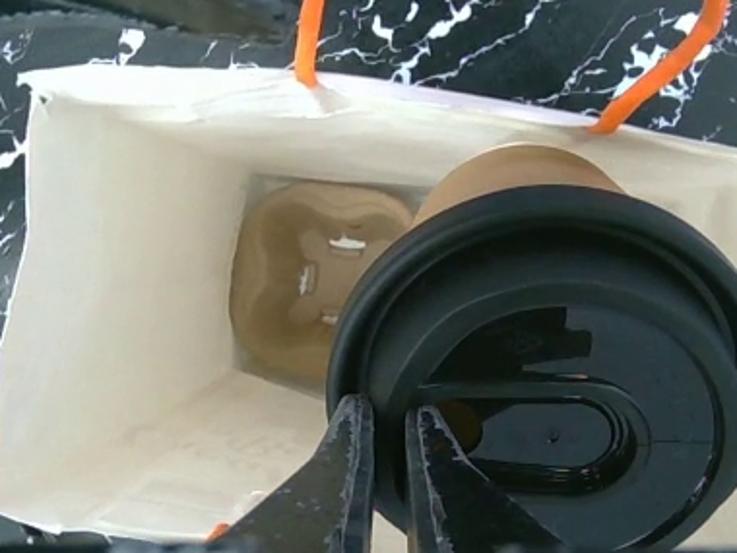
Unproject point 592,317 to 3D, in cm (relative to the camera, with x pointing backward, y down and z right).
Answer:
(-12.8, 0.7, 3.8)

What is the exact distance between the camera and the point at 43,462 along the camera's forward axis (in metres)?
0.22

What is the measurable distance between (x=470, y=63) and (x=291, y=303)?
176 millimetres

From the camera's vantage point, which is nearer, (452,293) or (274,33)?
(274,33)

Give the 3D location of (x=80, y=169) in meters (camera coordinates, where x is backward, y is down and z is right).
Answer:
(-0.224, -0.031, -0.083)

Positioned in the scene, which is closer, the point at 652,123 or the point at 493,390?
the point at 493,390

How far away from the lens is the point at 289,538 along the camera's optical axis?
0.08 meters

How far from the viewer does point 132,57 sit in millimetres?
473

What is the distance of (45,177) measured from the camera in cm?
21.0

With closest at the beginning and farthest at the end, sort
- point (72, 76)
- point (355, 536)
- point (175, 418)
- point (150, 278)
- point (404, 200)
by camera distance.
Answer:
point (355, 536), point (72, 76), point (150, 278), point (175, 418), point (404, 200)

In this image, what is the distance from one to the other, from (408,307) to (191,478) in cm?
14.6

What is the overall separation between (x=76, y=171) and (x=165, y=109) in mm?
32

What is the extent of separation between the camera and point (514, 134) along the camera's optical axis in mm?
197

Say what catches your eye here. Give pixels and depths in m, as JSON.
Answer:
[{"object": "tan pulp cup carrier", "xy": [297, 274], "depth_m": 0.457}, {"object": "takeout coffee", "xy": [586, 342], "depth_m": 0.131}, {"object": "white paper bag", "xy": [123, 226], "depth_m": 0.255}]

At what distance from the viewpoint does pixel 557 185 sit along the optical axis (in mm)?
136

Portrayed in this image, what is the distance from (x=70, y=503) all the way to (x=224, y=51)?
0.32 meters

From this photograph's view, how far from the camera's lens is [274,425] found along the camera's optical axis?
1.102 feet

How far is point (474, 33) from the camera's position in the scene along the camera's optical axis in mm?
449
